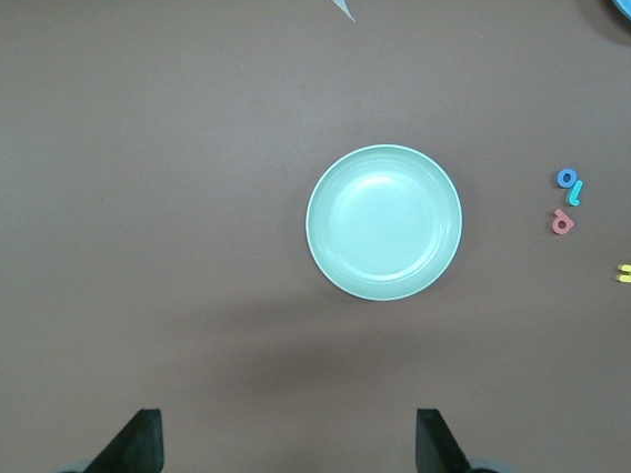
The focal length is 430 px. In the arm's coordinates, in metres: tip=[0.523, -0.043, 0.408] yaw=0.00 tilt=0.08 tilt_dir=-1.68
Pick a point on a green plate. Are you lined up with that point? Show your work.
Green plate: at (382, 221)
Going straight down, the gripper lands at: (312, 254)
Offset right in the picture: about 0.091 m
Offset up in the picture: about 0.038 m
Picture right, in the arm's axes = (cos(yaw), sin(yaw)) = (cos(0.00), sin(0.00)) = (1.000, 0.000)
Picture up, in the arm's axes = (-sin(yaw), cos(yaw)) = (0.000, 1.000)
Move = offset right * picture right + offset up * picture up = 0.091 * (1.000, 0.000) + 0.038 * (0.000, 1.000) = (0.091, 0.038) m
Target = tip + move = (0.523, -0.043) + (0.091, 0.038) = (0.614, -0.005) m
Distance to move = sqrt(0.091^2 + 0.038^2) = 0.099 m
Lined up (within 0.02 m)? 0.099 >= 0.02, so no
